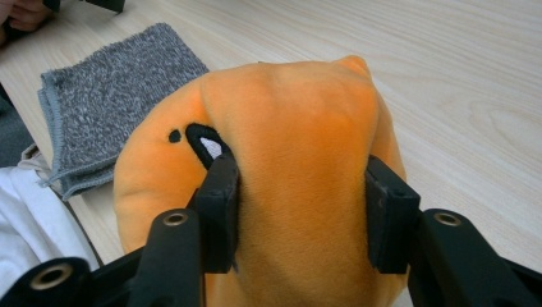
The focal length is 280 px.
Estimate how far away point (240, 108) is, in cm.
9.0
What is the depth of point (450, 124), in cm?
19.7
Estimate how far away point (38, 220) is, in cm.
24.1
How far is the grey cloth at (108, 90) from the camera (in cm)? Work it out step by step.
True size ≈ 15.8 cm
Edge pixels: (53, 152), (167, 25)
Size in pixels = √((167 − 53)² + (152 − 25)²) = 171 px
Distance = focal length × true size / size in pixels = 280 × 15.8 / 171 = 25.9 cm
